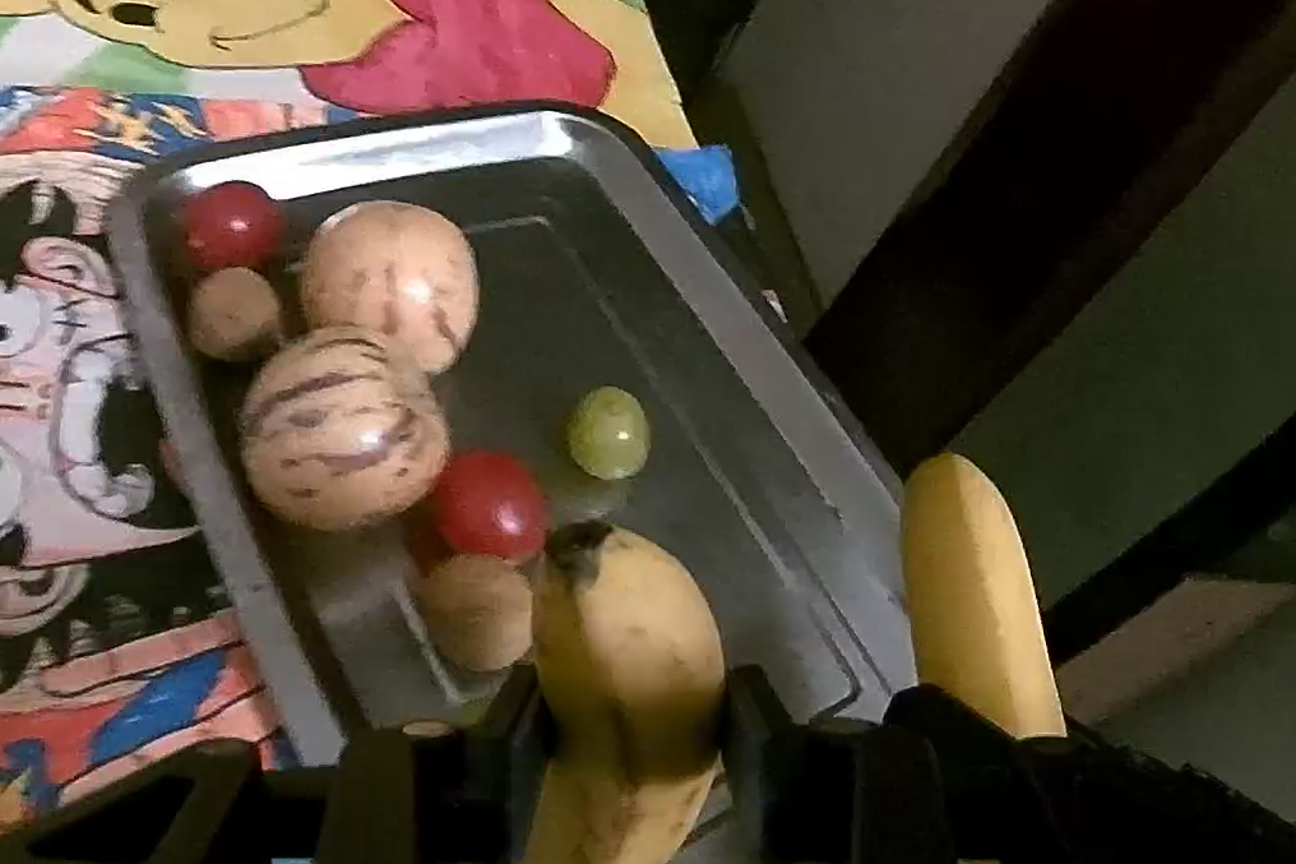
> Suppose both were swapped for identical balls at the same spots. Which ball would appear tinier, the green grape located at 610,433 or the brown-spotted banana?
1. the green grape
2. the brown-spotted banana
1
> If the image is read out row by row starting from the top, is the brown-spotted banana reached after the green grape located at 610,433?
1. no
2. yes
2
